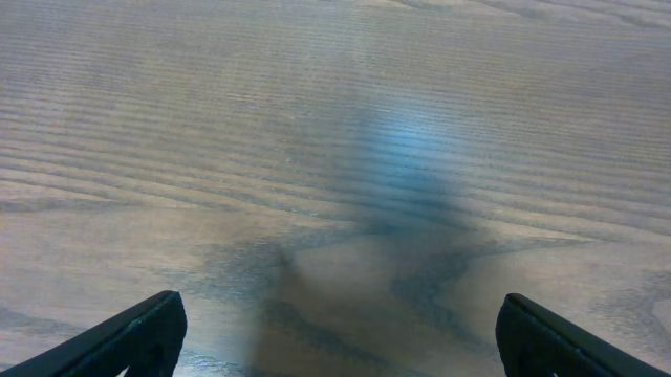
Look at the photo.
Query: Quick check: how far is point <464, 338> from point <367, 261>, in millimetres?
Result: Approx. 59 millimetres
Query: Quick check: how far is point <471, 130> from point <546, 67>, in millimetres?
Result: Approx. 84 millimetres
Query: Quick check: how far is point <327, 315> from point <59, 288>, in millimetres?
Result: Approx. 134 millimetres
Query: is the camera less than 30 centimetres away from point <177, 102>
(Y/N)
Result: Y
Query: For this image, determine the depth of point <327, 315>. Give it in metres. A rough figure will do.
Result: Approx. 0.16 metres
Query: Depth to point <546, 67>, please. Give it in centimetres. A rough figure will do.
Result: Approx. 24 centimetres
